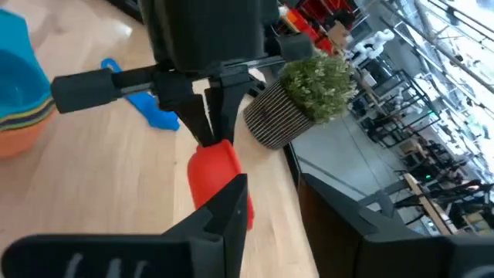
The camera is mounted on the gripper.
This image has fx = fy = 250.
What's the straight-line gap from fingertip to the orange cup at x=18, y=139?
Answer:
20.6 cm
